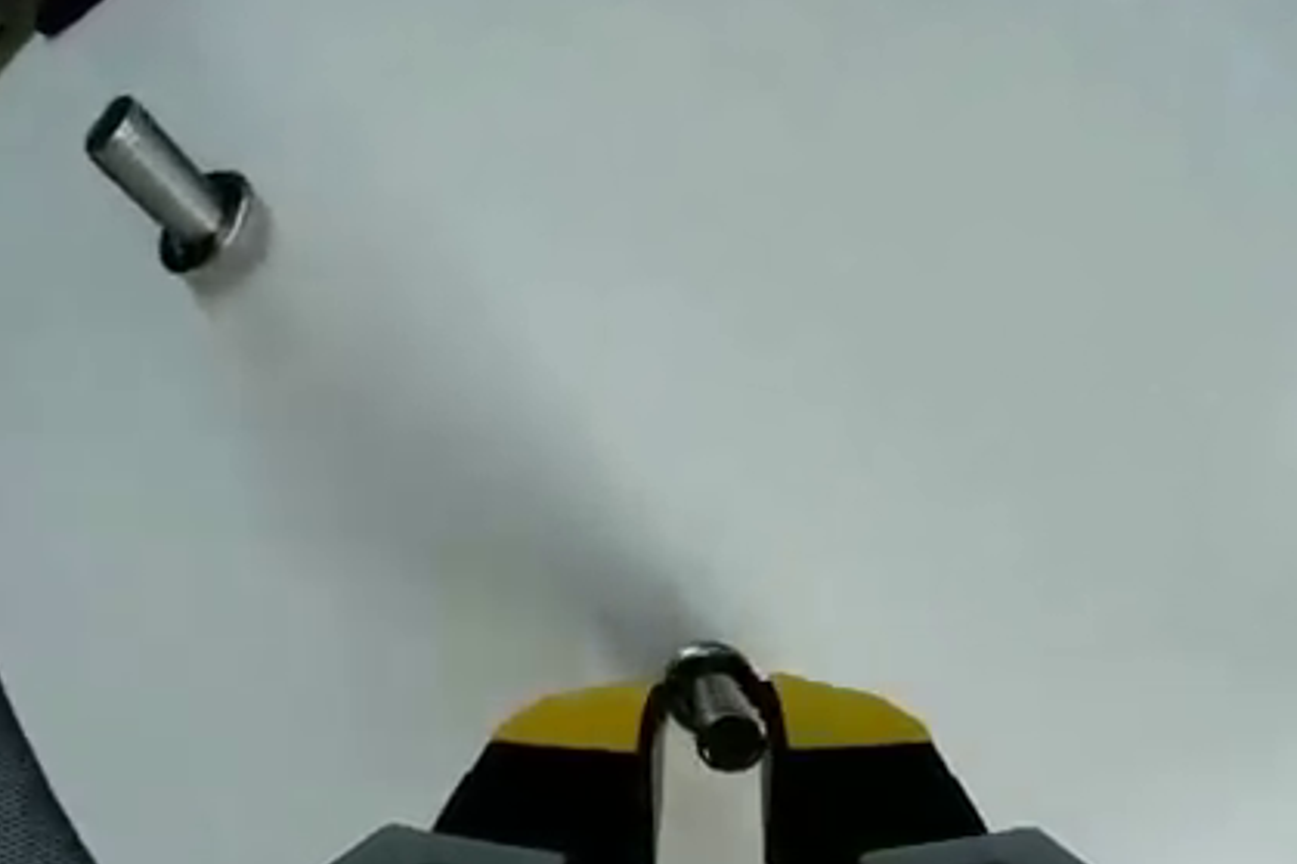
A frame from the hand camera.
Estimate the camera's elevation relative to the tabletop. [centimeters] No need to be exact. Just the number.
15
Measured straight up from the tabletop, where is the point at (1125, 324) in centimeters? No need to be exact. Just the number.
0
